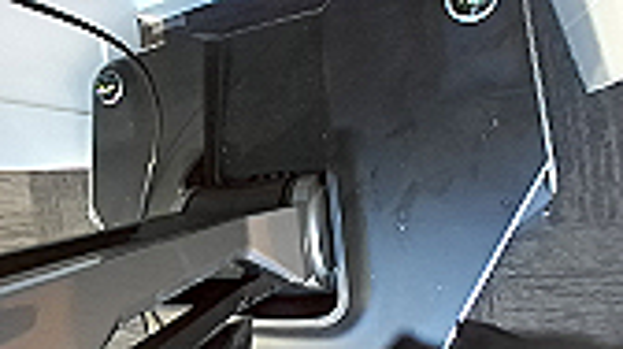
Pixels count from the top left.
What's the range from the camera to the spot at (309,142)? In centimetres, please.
45.6 centimetres

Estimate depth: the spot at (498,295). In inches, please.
24.7 inches

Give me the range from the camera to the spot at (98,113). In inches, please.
21.9 inches

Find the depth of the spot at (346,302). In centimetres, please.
38.4 centimetres

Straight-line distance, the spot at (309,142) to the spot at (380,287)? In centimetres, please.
21.0 centimetres

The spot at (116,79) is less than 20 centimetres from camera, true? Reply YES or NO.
NO

